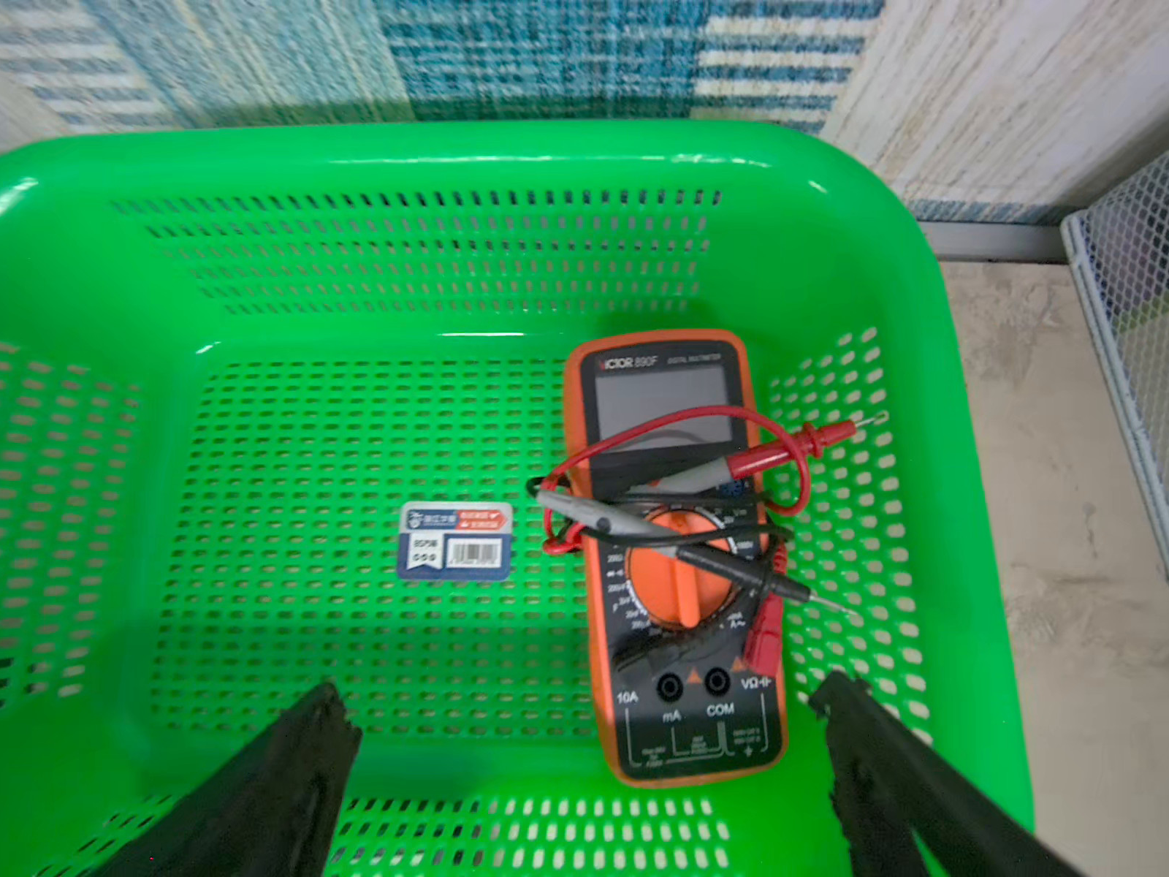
* **object length the small barcode label at 457,549:** 5.6 cm
* **real distance the small barcode label at 457,549 to the green basket at 423,151:** 16.0 cm
* **closest between the orange Victor multimeter at 682,601 and the small barcode label at 457,549:** the orange Victor multimeter
* **distance from camera to the green basket at 423,151:** 18.2 cm
